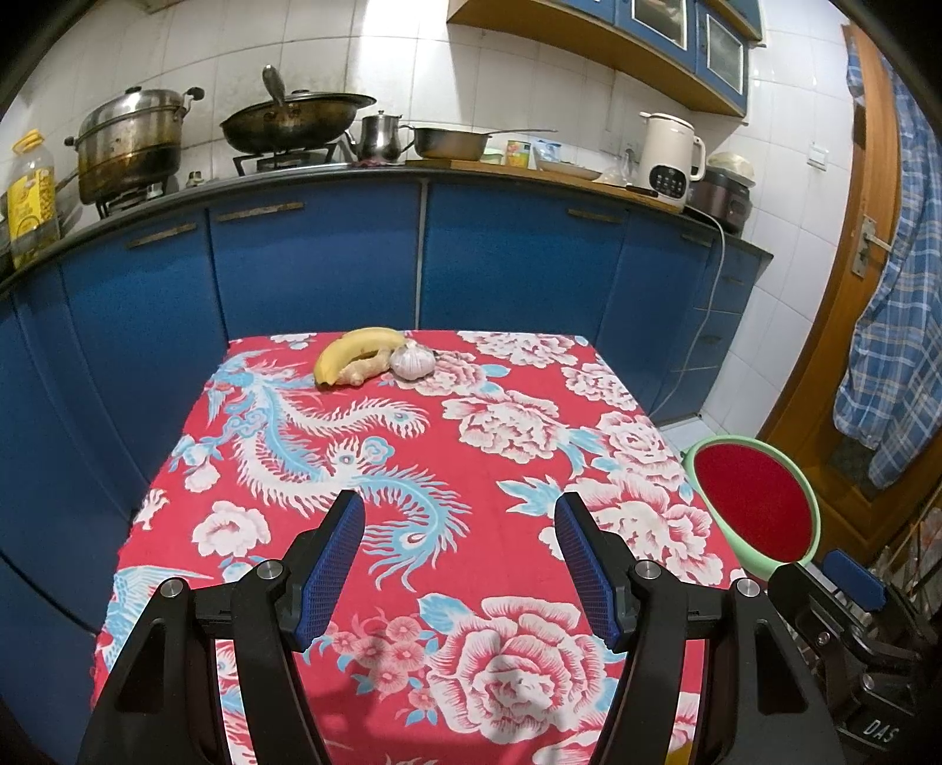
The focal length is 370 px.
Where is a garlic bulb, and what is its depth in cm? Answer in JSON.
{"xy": [413, 362], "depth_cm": 42.4}
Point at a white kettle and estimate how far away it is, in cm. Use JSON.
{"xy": [669, 159], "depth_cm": 72.7}
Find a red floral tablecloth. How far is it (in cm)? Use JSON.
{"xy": [501, 471], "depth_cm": 33.5}
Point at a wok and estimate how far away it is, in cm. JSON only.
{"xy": [295, 121], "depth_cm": 48.7}
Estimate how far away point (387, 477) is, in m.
0.315
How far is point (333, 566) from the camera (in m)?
0.085
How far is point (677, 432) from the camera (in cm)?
126.4
